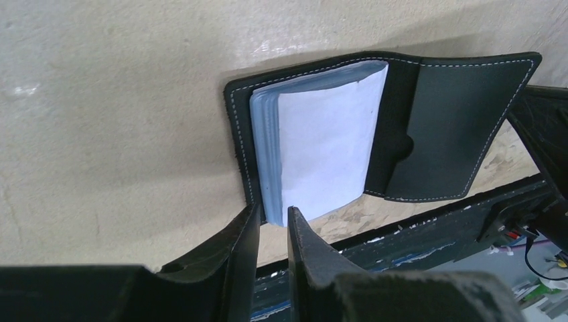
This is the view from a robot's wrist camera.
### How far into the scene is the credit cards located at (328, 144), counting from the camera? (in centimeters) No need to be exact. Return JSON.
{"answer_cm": 15}

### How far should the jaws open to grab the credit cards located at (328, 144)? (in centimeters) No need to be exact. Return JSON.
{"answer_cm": 7}

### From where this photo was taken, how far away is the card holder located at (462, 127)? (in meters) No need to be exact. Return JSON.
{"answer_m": 0.16}

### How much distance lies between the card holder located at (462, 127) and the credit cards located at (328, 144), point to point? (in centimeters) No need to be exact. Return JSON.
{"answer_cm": 8}

